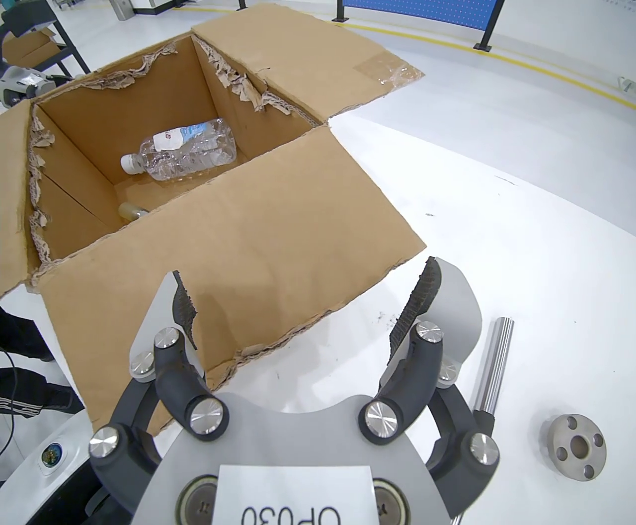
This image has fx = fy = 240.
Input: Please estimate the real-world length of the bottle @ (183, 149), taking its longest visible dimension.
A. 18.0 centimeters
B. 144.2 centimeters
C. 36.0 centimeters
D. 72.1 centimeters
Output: A. 18.0 centimeters
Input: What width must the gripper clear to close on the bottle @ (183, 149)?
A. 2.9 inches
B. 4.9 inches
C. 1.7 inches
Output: A. 2.9 inches
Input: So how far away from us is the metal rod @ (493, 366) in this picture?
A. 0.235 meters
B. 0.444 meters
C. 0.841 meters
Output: A. 0.235 meters
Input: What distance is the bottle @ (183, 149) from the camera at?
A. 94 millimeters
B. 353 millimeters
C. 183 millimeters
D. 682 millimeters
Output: B. 353 millimeters
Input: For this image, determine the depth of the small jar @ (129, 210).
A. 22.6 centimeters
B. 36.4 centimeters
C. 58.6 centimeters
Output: B. 36.4 centimeters
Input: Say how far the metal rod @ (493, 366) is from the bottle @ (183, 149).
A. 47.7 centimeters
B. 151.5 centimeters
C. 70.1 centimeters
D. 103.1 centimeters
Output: A. 47.7 centimeters
